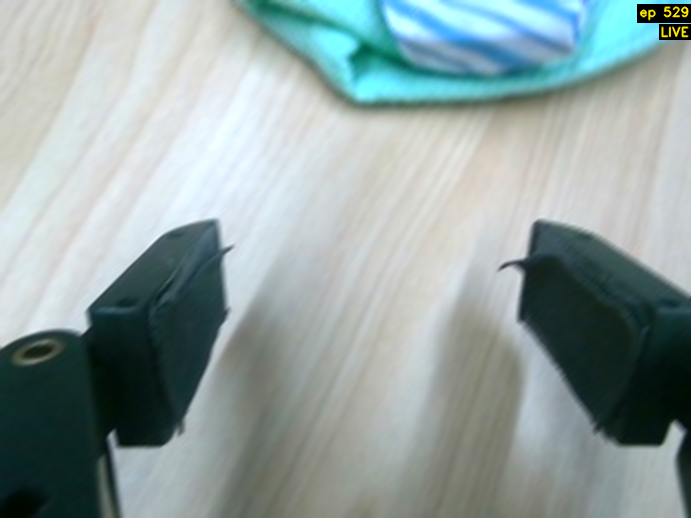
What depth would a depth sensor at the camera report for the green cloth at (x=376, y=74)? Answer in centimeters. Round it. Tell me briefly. Somewhere near 13 centimetres.
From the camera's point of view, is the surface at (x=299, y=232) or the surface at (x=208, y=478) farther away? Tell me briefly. The surface at (x=299, y=232) is deeper.
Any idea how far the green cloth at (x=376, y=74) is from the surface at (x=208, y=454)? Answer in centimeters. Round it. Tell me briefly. Close to 11 centimetres.
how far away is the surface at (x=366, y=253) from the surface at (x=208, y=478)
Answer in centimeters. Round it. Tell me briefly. The distance is about 6 centimetres.
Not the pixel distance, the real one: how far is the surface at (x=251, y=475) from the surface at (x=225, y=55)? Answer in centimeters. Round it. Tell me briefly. Roughly 12 centimetres.
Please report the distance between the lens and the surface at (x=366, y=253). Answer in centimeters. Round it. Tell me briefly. 12 centimetres or so.
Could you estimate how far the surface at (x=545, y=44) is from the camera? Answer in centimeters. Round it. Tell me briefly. Approximately 12 centimetres.
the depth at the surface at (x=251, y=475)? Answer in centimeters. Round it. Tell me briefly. Roughly 10 centimetres from the viewpoint.
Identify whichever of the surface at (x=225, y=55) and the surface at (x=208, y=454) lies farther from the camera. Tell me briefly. The surface at (x=225, y=55) is deeper.
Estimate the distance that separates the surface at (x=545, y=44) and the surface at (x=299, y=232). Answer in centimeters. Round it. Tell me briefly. It comes to 8 centimetres.
